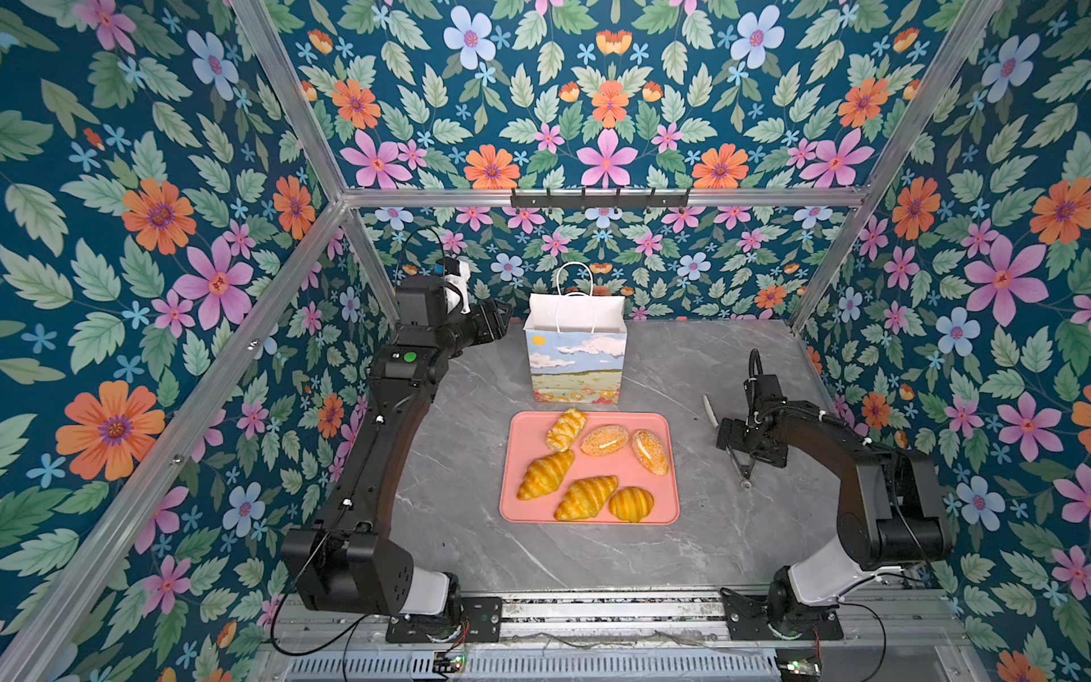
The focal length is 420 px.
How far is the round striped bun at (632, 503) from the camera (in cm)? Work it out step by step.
Real size ~ 8.9 cm
Endpoints: (612, 493), (651, 513)
Size in the image = sqrt((651 - 612)**2 + (513 - 493)**2) = 44 px
Depth = focal length * real size / size in the image = 420 * 8.9 / 44 = 85.0 cm
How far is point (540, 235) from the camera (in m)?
1.05
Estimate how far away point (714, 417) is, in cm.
99.7
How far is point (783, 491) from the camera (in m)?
0.91
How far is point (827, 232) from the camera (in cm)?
104.3
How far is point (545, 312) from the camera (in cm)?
96.3
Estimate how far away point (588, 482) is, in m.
0.88
